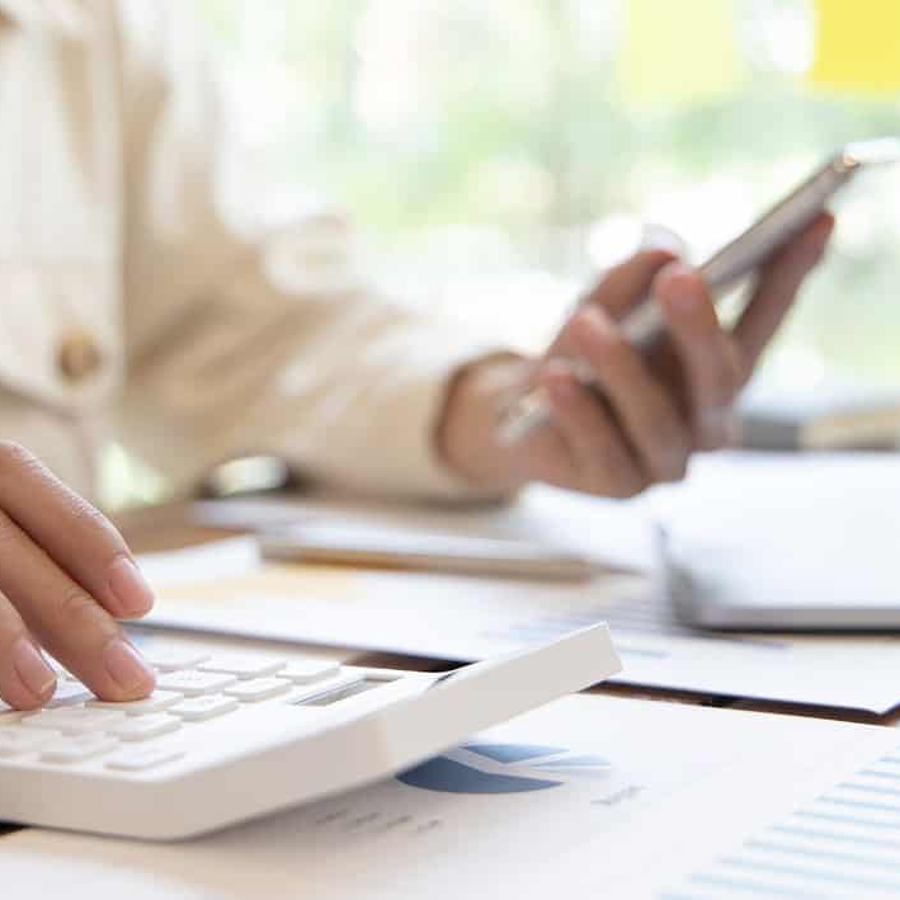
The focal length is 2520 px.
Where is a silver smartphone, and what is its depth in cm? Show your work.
Position in the image: (735, 259)
Edges: (502, 438), (895, 137)
Apparent span = √((895 - 502)² + (438 - 137)²) = 495 px
Actual span ≈ 14.3 cm
Distance from the camera = focal length · actual span / apparent span = 2520 · 14.3 / 495 = 72.8 cm
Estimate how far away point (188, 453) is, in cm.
102.2
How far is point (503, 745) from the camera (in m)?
0.51
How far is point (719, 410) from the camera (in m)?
0.77
